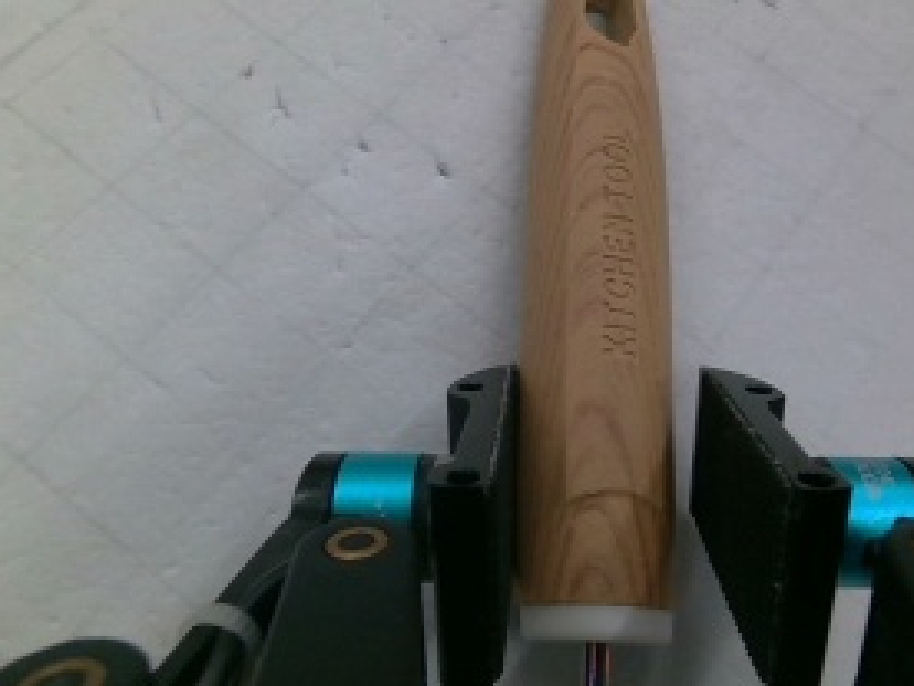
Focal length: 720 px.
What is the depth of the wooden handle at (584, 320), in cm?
9.4
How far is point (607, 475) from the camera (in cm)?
8.3
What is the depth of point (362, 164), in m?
0.13
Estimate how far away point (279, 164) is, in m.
0.12
